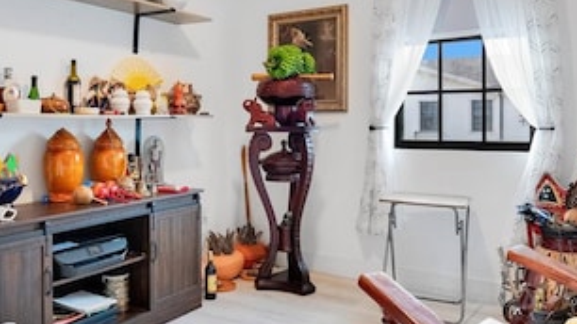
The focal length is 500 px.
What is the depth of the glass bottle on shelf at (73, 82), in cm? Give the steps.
Edge pixels: (72, 59), (74, 113)
Actual span ≈ 31.4 cm
Apparent span = √((74 − 72)² + (113 − 59)²) = 54 px
Depth = focal length × actual span / apparent span = 500 × 31.4 / 54 = 290.7 cm
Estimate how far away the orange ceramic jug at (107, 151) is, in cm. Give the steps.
Edge pixels: (107, 119), (107, 183)
Actual span ≈ 37.7 cm
Apparent span = 183 − 119 = 64 px
Depth = focal length × actual span / apparent span = 500 × 37.7 / 64 = 294.5 cm
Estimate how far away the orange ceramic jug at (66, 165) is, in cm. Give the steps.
Edge pixels: (63, 128), (63, 203)
Actual span ≈ 40.8 cm
Apparent span = 203 − 128 = 75 px
Depth = focal length × actual span / apparent span = 500 × 40.8 / 75 = 272.0 cm
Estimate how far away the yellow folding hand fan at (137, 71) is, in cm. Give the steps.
Edge pixels: (111, 78), (163, 78)
Actual span ≈ 32.3 cm
Apparent span = 163 − 111 = 52 px
Depth = focal length × actual span / apparent span = 500 × 32.3 / 52 = 310.6 cm
